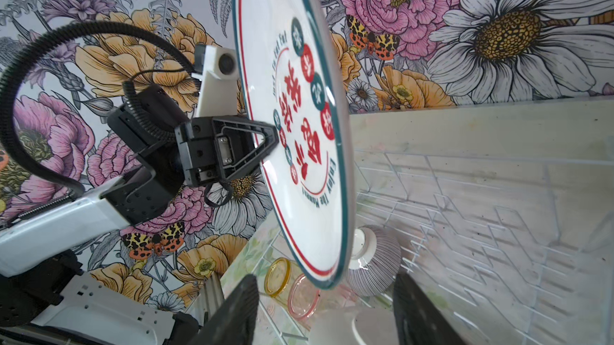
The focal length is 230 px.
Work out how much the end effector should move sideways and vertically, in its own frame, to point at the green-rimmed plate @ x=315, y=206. Shift 0.5 cm left and 2.1 cm down.
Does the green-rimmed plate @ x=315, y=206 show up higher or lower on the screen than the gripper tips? The green-rimmed plate @ x=315, y=206 is higher in the shot.
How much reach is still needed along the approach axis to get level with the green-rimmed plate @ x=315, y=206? Approximately 7.2 cm.
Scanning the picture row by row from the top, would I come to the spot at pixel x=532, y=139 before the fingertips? Yes.
